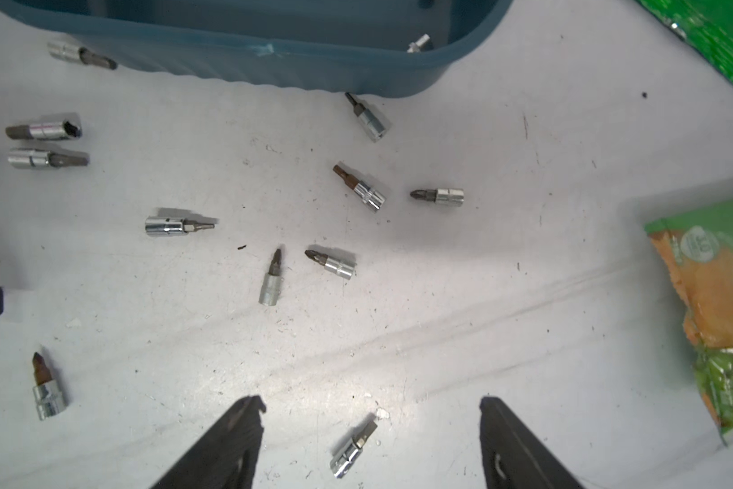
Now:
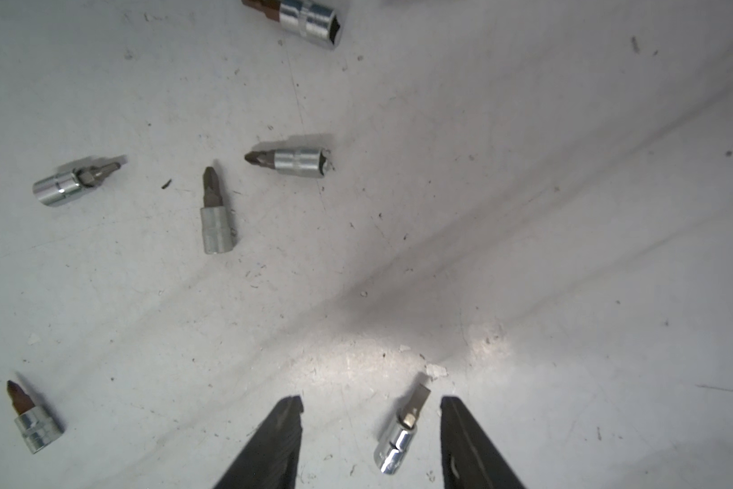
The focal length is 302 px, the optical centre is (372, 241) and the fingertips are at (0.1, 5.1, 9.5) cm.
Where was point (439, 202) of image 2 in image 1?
[410, 312]
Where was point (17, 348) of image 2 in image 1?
[54, 327]
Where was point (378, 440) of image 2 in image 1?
[333, 455]
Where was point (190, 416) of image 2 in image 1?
[194, 414]
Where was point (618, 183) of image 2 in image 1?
[499, 330]
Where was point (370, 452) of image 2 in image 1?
[326, 463]
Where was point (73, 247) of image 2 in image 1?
[147, 265]
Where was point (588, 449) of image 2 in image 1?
[457, 480]
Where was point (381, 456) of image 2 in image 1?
[337, 464]
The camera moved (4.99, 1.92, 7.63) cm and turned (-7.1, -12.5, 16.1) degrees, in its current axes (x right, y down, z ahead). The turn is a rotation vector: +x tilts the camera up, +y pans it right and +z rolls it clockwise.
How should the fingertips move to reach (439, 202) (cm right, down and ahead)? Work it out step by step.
Match in image 1: (410, 312)
Lens distortion: small
Without the rotation = (410, 312) rotated by (7.1, 12.5, -16.1) degrees = (492, 254)
Shift in x = 492 - 439 = 53 px
Pixels from centre = 492 - 372 = 120 px
Depth = (focal length · move right - pixels from centre · move ahead) / shift = (302 · 4.99 - 120 · 7.63) / 53 = (1506.98 - 915.6) / 53 = 591.38 / 53 = 11.2 cm
Right of the camera = (x - centre x) · depth / focal length = (439 - 372) · 11.2 / 302 = 2.5 cm
Down from the camera = (y - centre y) · depth / focal length = (202 - 241) · 11.2 / 302 = -1.4 cm
From the fingertips = (right, down, depth) - fingertips = (2.5, -1.4, 11.2) - (0.1, 5.1, 9.5) = (2.4, -6.5, 1.7) cm
Between the fingers? no
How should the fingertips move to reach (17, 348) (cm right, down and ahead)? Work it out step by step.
Match in image 1: (54, 327)
Lens distortion: small
Without the rotation = (54, 327) rotated by (7.1, 12.5, -16.1) degrees = (199, 337)
Shift in x = 199 - 17 = 182 px
Pixels from centre = 199 - 372 = -173 px
Depth = (focal length · move right - pixels from centre · move ahead) / shift = (302 · 4.99 - (-173) · 7.63) / 182 = (1506.98 - (-1319.99)) / 182 = 2826.97 / 182 = 15.5 cm
Right of the camera ≈ -18.3 cm
Down from the camera ≈ 5.1 cm
From the fingertips = (right, down, depth) - fingertips = (-18.3, 5.1, 15.5) - (0.1, 5.1, 9.5) = (-18.4, 0.0, 6.0) cm
Between the fingers? no
